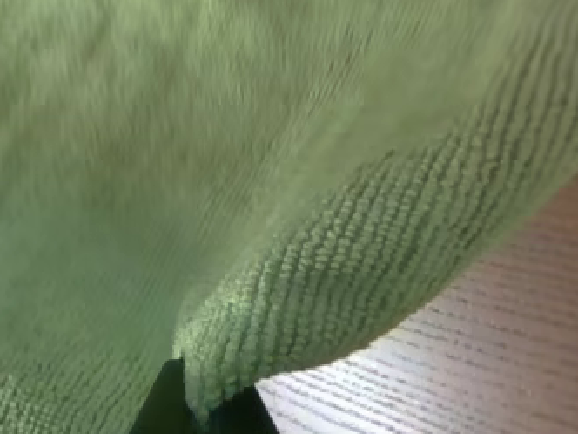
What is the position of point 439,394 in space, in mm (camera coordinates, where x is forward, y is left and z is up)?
(215, -52, -63)

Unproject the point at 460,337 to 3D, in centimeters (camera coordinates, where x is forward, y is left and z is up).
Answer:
(20.7, -5.7, -4.1)

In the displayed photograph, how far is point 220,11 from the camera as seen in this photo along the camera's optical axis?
0.165 m

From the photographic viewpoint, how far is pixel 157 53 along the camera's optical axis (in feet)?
0.551

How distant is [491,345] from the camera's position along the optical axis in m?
0.204

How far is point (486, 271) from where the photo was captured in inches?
7.83

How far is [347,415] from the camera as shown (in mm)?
232

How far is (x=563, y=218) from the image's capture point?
187 millimetres

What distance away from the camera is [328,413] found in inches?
9.23

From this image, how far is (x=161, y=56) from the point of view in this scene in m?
0.168

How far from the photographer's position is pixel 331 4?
154 millimetres

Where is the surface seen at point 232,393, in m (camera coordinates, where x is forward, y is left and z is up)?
(0.078, 0.008, -0.024)
